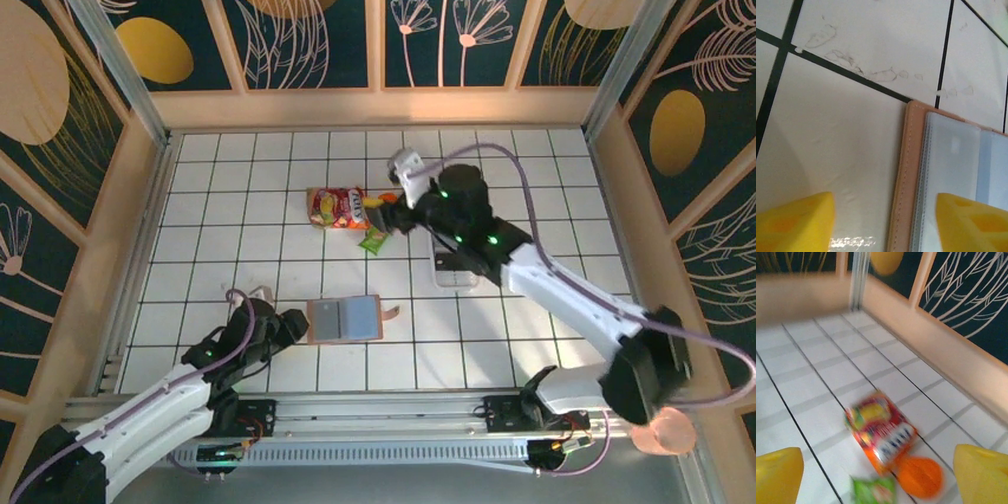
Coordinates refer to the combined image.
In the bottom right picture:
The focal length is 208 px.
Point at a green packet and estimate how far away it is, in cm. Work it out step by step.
Position in the image: (872, 491)
Edge pixels: (853, 490), (895, 490)
Size in pixels = 895 - 853 = 42 px
Physical size ≈ 6.9 cm
Distance = focal length × physical size / size in pixels = 208 × 6.9 / 42 = 34.2 cm
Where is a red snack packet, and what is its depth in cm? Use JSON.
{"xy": [880, 431], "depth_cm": 37.7}
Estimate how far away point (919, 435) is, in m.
0.436
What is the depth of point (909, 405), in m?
0.490
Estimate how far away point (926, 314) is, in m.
0.608
